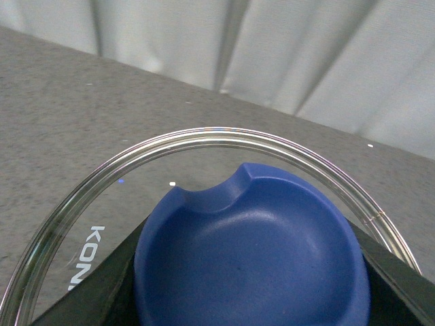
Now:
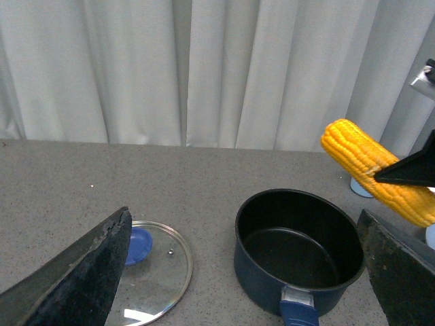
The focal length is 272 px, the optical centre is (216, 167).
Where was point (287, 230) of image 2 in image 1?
out of view
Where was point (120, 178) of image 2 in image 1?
[97, 134]
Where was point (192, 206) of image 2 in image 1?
hidden
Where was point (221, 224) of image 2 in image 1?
hidden
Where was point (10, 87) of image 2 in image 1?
out of view
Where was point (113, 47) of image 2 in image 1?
out of view
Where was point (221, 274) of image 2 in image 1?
out of view
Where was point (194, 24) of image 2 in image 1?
out of view
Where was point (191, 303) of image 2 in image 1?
out of view
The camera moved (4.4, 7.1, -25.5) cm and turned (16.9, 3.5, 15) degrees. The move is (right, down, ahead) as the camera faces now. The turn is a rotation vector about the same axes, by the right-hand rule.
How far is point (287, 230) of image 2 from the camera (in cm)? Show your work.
In image 1: out of view, so can't triangulate
Estimated depth ≈ 46.1 cm
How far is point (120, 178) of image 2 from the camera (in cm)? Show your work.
In image 1: (97, 134)
Lens distortion: small
Without the rotation = (97, 134) rotated by (-16.9, -3.5, -15) degrees = (79, 251)
Disparity in y = 251 - 178 = 73 px
Pixels from centre = 251 - 167 = 84 px
Depth = (focal length · move down - pixels from centre · move ahead) / disparity = (272 · 7.1 - 84 · (-25.5)) / 73 = (1931.2 - (-2142)) / 73 = 4073.2 / 73 = 55.8 cm
